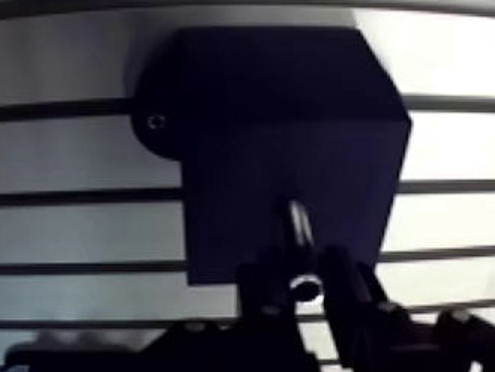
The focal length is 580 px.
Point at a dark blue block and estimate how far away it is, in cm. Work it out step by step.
Position in the image: (281, 105)
Edges: (177, 160), (410, 127)
Span in the image = √((410 − 177)² + (160 − 127)²) = 235 px
Real span ≈ 7.6 cm
Distance = focal length × real span ÷ span in the image = 580 × 7.6 ÷ 235 = 18.8 cm
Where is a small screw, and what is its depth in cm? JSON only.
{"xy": [155, 120], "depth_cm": 24.1}
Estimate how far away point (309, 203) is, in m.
0.19
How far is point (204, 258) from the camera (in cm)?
20.6
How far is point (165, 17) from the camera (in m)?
0.22
